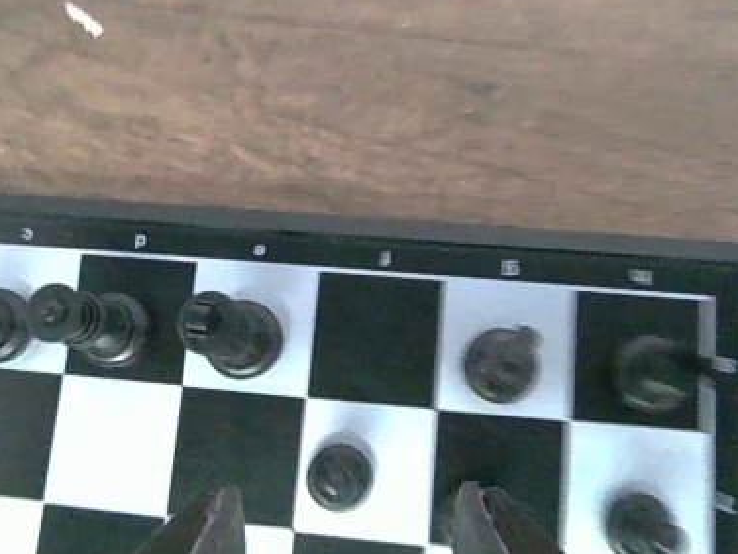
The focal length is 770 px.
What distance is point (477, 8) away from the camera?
223mm

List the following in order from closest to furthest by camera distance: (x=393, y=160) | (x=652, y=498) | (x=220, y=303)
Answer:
(x=220, y=303), (x=652, y=498), (x=393, y=160)

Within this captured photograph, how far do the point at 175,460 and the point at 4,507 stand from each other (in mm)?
45

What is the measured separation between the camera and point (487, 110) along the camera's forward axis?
0.218 meters

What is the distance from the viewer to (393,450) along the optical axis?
0.186 metres

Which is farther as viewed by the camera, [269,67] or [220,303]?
[269,67]

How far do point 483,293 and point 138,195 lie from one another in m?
0.102

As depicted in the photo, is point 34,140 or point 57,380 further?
point 34,140

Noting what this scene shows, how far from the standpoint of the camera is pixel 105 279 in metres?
0.197

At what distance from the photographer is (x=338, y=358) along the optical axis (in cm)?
19.0

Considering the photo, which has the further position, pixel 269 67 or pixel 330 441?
pixel 269 67

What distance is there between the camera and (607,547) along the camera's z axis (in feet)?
0.591

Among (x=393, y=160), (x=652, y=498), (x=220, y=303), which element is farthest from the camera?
(x=393, y=160)

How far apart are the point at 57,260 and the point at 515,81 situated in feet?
0.444

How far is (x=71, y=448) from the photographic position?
18.9 centimetres

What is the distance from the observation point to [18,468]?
189 millimetres

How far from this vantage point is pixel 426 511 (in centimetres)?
18.3

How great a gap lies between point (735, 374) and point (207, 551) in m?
0.151

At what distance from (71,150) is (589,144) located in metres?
0.149

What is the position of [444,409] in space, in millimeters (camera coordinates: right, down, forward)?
(18, 32, 187)

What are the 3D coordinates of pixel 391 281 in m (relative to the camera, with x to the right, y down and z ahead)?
(0.006, 0.001, 0.193)

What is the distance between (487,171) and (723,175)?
0.208 ft

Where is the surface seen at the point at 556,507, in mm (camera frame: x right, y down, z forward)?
(44, 54, 182)
